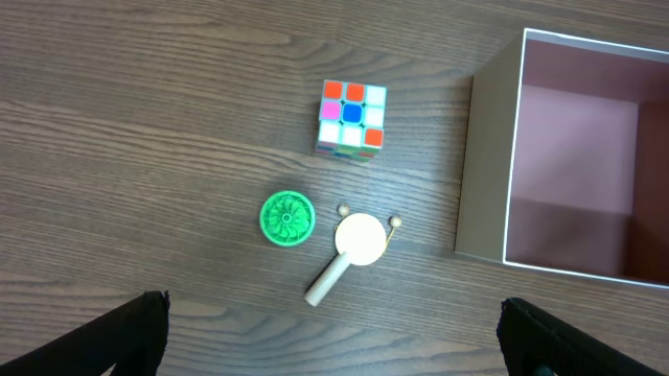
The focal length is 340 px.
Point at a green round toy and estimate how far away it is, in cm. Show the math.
Location: (286, 212)
Edges: (259, 218), (315, 218)
Size in pixels = 315 - 259 = 56 px
Actual size ≈ 5.1 cm
Depth = focal length × actual size / size in pixels = 340 × 5.1 / 56 = 31.0 cm
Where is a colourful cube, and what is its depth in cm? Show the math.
Location: (351, 114)
Edges: (318, 117), (383, 125)
Size in pixels = √((383 - 318)² + (125 - 117)²) = 65 px
Actual size ≈ 5.6 cm
Depth = focal length × actual size / size in pixels = 340 × 5.6 / 65 = 29.3 cm
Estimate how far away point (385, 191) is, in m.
0.347
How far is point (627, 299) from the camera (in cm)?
35.1
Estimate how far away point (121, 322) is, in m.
0.075
